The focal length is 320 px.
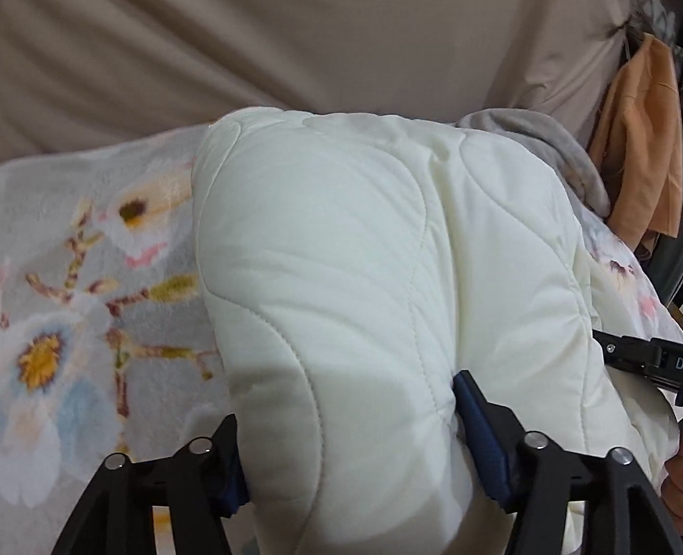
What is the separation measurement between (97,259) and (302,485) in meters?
0.32

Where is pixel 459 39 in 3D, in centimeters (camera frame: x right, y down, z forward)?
(18.5, -40.1, 39.5)

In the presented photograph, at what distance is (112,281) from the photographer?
251mm

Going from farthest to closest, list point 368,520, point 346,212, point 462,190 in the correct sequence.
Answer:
point 462,190
point 346,212
point 368,520

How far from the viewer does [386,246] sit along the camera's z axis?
10.6 centimetres

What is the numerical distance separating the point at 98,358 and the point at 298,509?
232 mm

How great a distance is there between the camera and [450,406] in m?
0.09

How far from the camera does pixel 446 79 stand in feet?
1.52

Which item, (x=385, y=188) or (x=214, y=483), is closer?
(x=214, y=483)

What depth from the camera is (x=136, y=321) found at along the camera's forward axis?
0.23 metres

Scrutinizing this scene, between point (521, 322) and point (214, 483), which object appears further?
point (521, 322)

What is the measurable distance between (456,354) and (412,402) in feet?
0.12

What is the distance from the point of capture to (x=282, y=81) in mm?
398

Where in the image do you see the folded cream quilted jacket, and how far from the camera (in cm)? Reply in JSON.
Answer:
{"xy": [376, 291], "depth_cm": 9.5}

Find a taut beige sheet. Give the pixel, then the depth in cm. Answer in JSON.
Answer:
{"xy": [315, 26], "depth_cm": 33.4}

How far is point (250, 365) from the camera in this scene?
81mm

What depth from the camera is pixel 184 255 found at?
27.9cm

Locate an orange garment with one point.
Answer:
[641, 131]

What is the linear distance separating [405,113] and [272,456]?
0.57m

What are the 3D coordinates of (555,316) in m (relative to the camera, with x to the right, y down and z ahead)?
(0.091, 0.016, 0.114)
